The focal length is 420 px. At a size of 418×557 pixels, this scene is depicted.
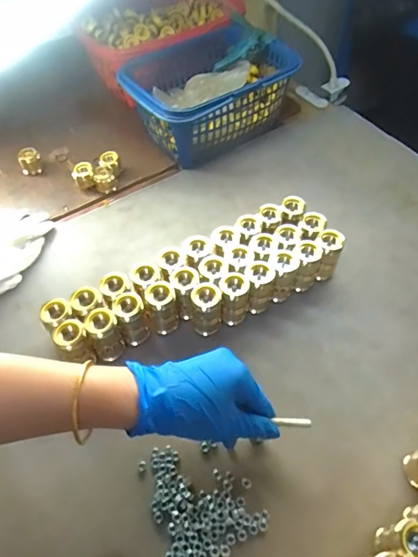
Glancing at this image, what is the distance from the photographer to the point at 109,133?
702 mm

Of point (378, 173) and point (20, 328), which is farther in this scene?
point (378, 173)

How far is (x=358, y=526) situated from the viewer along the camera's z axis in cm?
36.2

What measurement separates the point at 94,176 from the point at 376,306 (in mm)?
424

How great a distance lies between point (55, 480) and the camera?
0.385 metres

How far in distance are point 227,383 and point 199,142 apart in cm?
39.1

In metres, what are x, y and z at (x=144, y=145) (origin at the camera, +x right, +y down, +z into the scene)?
(-0.102, -0.212, 0.667)

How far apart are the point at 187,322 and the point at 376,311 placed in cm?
22.3

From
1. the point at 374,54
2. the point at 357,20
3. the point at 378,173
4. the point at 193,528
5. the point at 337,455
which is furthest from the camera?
the point at 374,54

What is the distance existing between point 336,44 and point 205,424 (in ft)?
4.203

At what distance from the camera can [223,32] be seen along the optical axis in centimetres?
68.0

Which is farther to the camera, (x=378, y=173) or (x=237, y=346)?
(x=378, y=173)

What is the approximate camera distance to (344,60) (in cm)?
129.6

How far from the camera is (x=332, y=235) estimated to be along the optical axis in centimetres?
48.4

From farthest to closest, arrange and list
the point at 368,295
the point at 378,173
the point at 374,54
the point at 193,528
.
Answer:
the point at 374,54, the point at 378,173, the point at 368,295, the point at 193,528

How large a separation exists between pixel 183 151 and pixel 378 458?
0.463 metres

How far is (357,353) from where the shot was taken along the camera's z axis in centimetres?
46.1

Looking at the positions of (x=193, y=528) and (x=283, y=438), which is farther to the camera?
(x=283, y=438)

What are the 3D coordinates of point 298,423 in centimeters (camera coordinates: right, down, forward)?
(8.0, 13.1, 37.7)

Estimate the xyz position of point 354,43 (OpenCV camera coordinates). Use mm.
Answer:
(434, -702, 1249)

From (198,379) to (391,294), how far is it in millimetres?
292

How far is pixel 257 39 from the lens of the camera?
637 millimetres

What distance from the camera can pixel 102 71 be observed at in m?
0.699
